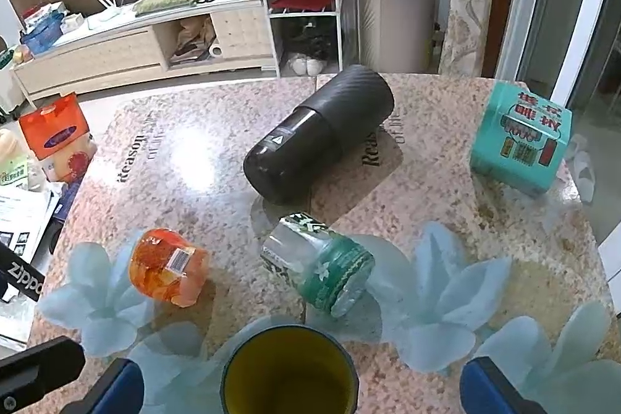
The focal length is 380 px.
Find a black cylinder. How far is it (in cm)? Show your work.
Location: (320, 143)
Edge pixels: (295, 107), (342, 159)
Size in pixels = sqrt((342 - 295)^2 + (159 - 107)^2) = 70 px
Actual size: about 7.2 cm
Distance = focal length * actual size / size in pixels = 380 * 7.2 / 70 = 39.1 cm
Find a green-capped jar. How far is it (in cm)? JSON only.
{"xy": [320, 265], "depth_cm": 29.2}
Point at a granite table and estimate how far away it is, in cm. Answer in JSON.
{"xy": [518, 253], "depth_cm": 34.4}
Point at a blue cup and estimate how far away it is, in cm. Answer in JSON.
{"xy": [291, 399], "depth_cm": 28.3}
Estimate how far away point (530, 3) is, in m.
1.030
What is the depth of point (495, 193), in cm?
38.2
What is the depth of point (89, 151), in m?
0.849
